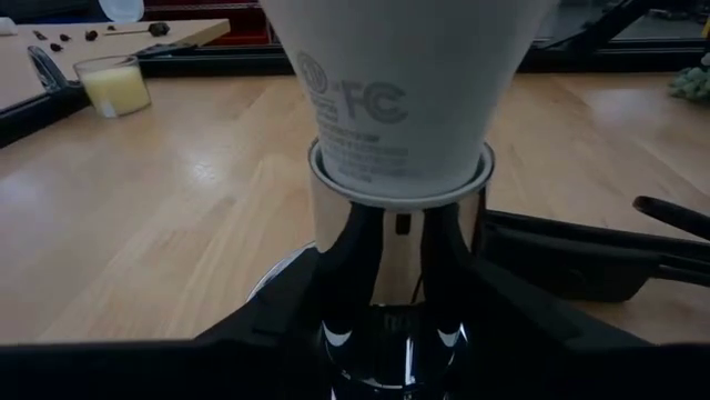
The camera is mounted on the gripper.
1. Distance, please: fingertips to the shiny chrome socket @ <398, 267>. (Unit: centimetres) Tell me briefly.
Straight-line range from the fingertips to the shiny chrome socket @ <398, 267>: 3.3 cm.
